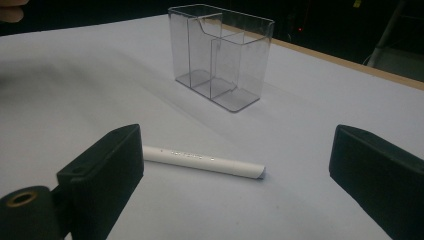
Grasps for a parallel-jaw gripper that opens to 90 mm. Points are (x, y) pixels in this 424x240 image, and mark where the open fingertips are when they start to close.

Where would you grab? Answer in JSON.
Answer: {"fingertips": [[198, 178], [206, 152]]}

